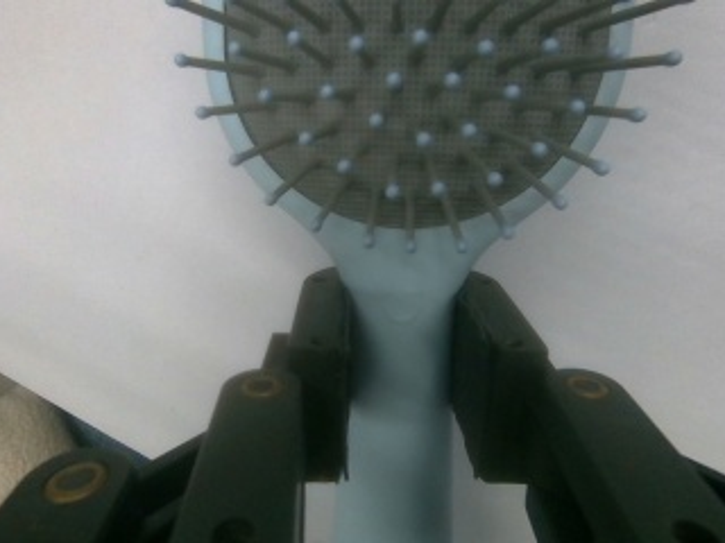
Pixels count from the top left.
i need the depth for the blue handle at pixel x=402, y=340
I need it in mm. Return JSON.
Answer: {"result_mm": 90}
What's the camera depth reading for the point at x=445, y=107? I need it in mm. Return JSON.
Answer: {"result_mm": 79}
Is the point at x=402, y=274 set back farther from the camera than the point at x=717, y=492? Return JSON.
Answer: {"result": true}
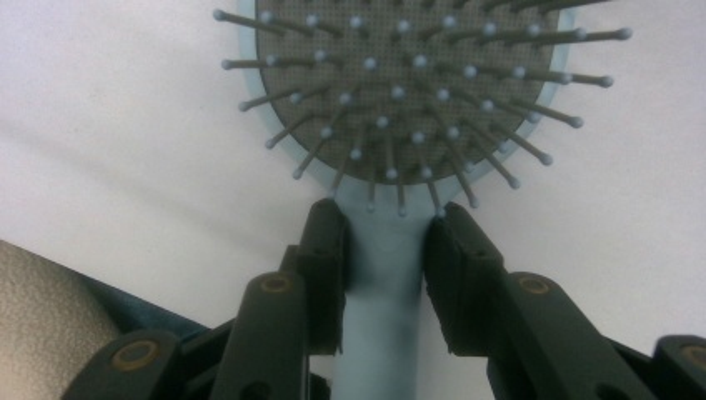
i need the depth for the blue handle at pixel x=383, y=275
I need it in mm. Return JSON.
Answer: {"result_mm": 90}
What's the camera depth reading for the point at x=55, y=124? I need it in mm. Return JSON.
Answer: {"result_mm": 104}
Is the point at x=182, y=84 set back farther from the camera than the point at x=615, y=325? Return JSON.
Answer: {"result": false}
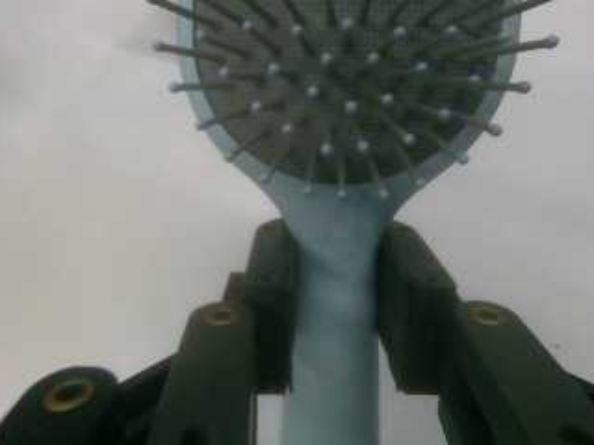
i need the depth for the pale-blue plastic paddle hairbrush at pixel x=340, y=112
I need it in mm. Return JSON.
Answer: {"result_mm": 80}
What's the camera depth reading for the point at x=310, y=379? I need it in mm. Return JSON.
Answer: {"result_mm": 91}
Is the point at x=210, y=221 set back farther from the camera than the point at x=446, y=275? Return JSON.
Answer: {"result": true}
